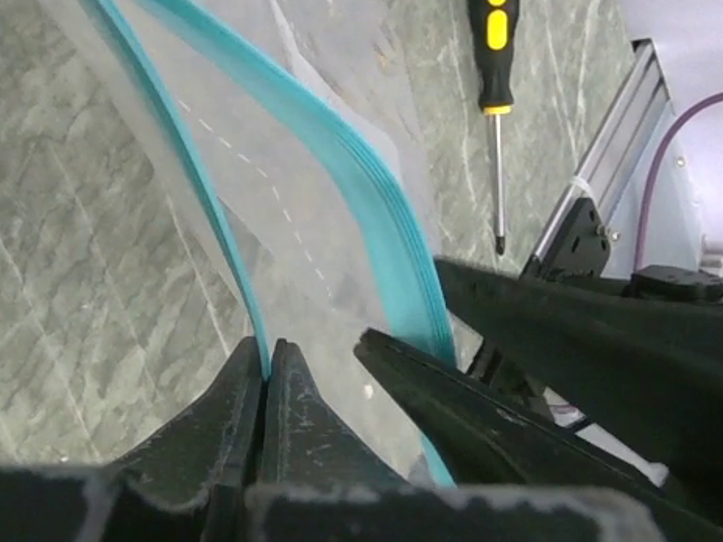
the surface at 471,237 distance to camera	46.7 centimeters.
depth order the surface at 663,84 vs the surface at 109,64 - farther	The surface at 663,84.
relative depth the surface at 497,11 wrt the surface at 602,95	-16.4 centimeters.
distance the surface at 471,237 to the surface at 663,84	34.4 centimeters.
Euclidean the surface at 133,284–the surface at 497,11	28.7 centimeters.
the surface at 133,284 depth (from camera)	28.4 centimeters.
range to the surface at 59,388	26.4 centimeters.
